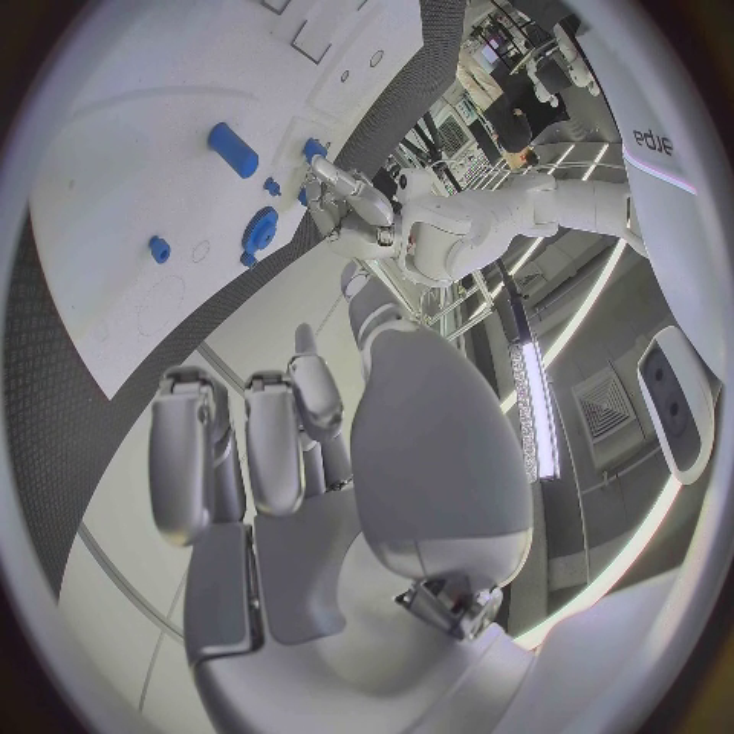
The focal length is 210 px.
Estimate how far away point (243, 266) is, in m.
0.291
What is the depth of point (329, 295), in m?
1.409
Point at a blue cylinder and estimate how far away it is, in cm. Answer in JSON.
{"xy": [237, 159], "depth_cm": 9.0}
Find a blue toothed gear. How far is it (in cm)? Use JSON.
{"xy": [260, 230], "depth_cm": 24.0}
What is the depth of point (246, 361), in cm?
100.9
